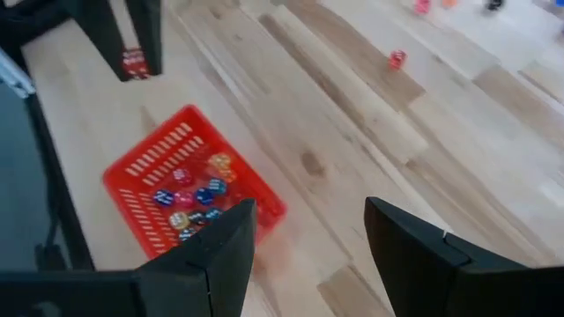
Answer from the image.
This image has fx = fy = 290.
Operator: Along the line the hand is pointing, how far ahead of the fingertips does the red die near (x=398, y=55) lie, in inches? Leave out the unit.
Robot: 10.0
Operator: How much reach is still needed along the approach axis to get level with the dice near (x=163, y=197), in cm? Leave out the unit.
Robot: 17.3
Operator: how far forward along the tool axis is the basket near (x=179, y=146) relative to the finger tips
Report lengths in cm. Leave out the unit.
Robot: 19.9
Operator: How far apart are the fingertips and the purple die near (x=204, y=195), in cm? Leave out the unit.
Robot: 21.2
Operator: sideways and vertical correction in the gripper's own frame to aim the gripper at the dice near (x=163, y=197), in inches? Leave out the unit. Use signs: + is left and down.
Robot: [+5.6, +3.5]
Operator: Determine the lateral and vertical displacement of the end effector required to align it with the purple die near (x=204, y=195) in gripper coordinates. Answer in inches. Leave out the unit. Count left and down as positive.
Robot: [+3.8, +3.3]
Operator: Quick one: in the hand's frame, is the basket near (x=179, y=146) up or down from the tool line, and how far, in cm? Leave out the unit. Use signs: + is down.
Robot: +4.2
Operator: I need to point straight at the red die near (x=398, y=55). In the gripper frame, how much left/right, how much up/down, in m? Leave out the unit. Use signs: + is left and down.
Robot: [-0.117, -0.051]
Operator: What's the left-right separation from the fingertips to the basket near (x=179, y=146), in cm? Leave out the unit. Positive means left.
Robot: +12.9
